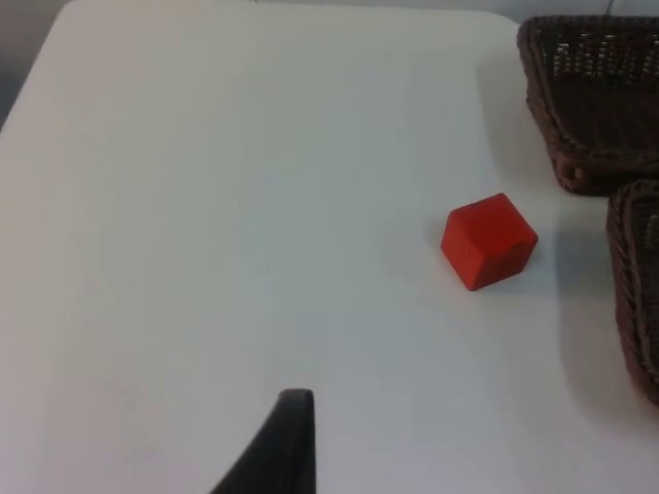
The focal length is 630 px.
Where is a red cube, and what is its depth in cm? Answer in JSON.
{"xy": [488, 242], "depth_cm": 46.8}
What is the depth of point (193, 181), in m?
0.558
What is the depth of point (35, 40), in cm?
77.0
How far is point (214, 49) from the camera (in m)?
0.668
